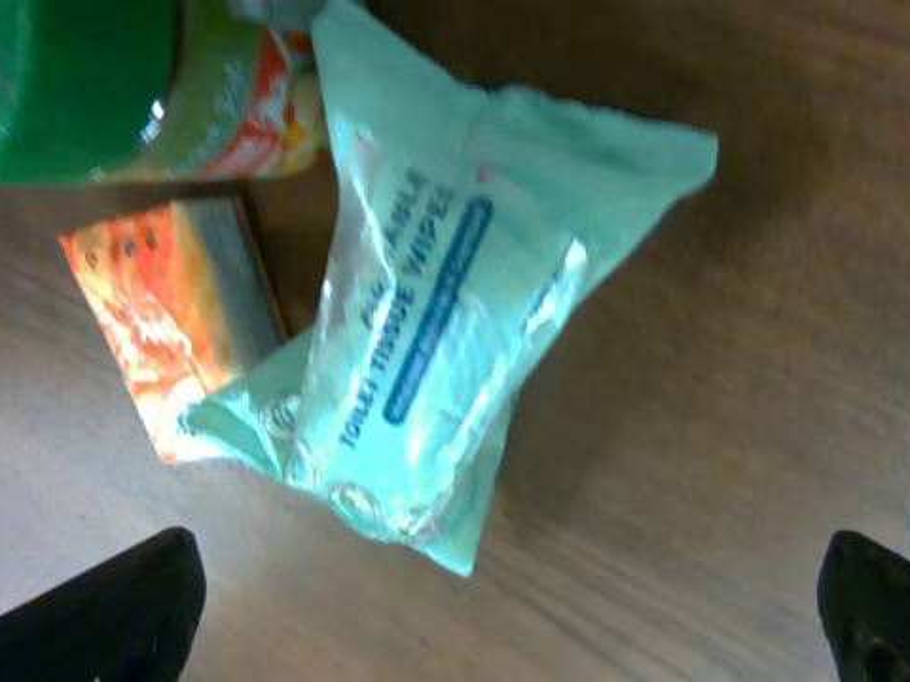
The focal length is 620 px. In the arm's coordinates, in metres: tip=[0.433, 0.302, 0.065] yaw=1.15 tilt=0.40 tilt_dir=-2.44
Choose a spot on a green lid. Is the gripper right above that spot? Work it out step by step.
Green lid: at (36, 74)
Spot straight below the gripper: (602, 411)
Offset right in the image: about -0.067 m
Offset up in the image: about 0.072 m
Image right, in the arm's axes = (cos(yaw), sin(yaw)) = (cos(1.15), sin(1.15)) = (0.408, 0.913)
Image up, in the arm's axes = (-sin(yaw), cos(yaw)) = (-0.913, 0.408)
Move = offset right * image right + offset up * image up = -0.067 * (0.408, 0.913) + 0.072 * (-0.913, 0.408) = (-0.093, -0.032) m
Target = tip + move = (0.433, 0.302) + (-0.093, -0.032) = (0.340, 0.270) m
Distance to move = sqrt((-0.093)^2 + (-0.032)^2) = 0.098 m
Lined up (within 0.02 m)? 0.098 >= 0.02, so no
